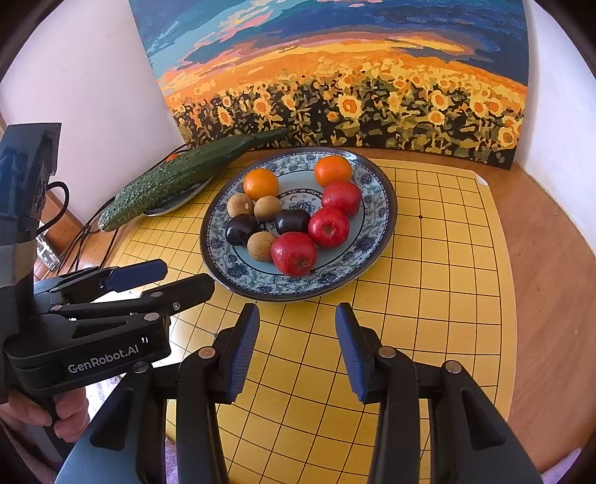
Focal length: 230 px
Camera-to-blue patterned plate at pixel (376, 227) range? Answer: around 17.0 centimeters
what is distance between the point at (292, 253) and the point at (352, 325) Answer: around 7.1 centimeters
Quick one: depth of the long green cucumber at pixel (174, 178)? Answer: around 23.3 centimeters
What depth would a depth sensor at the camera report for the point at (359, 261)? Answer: around 15.5 centimeters
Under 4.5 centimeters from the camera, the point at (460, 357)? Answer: no
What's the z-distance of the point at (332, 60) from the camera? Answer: around 17.9 centimeters
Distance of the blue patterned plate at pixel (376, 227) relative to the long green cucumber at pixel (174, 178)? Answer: around 22.7 centimeters
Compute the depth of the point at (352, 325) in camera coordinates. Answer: around 9.1 centimeters
